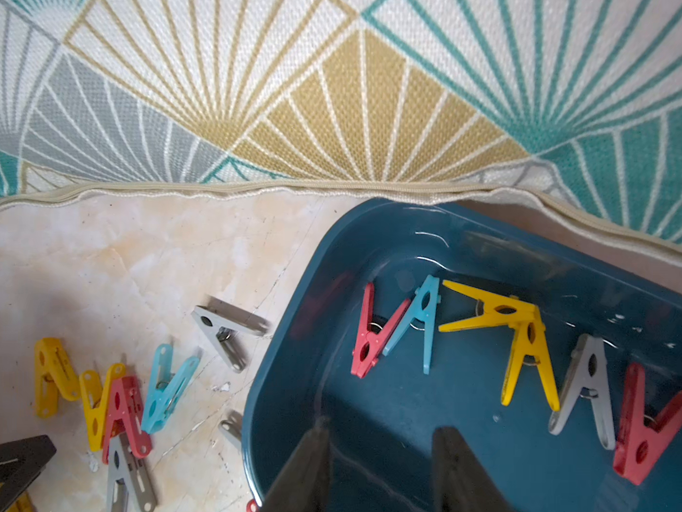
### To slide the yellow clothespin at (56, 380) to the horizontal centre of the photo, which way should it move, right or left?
right

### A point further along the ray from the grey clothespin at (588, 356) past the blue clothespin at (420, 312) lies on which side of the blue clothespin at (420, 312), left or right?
left

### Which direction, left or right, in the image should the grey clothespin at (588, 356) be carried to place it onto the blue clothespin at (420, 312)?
left

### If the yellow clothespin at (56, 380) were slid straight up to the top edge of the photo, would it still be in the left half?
yes

